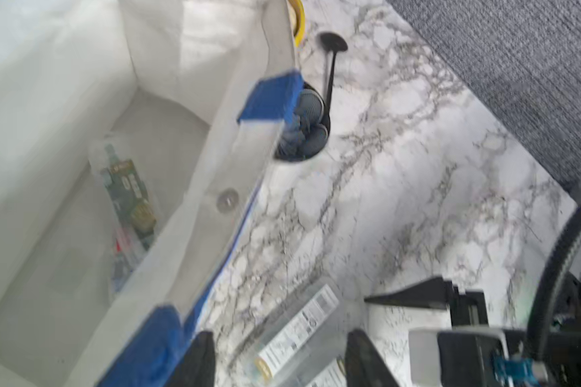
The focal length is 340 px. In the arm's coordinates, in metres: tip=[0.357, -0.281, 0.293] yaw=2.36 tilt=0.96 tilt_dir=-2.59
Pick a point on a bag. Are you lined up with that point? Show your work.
Bag: pixel (24, 34)
Spot straight below the gripper: (186, 336)
Error right in the picture ~ -0.143 m
Error up in the picture ~ 0.177 m
Picture right, in the arm's axes = (cos(yaw), sin(yaw)) = (cos(2.36), sin(2.36)) = (-0.710, 0.704)
Picture up, in the arm's axes = (-sin(yaw), cos(yaw)) = (-0.704, -0.710)
Move = error right * picture right + error up * picture up = -0.143 * (-0.710, 0.704) + 0.177 * (-0.704, -0.710) = (-0.023, -0.226) m
New position = tip + move = (0.357, -0.281) + (-0.023, -0.226) = (0.334, -0.507) m
Distance to move = sqrt((-0.023)**2 + (-0.226)**2) = 0.227 m
Lined up (within 0.02 m)? 0.227 >= 0.02, so no
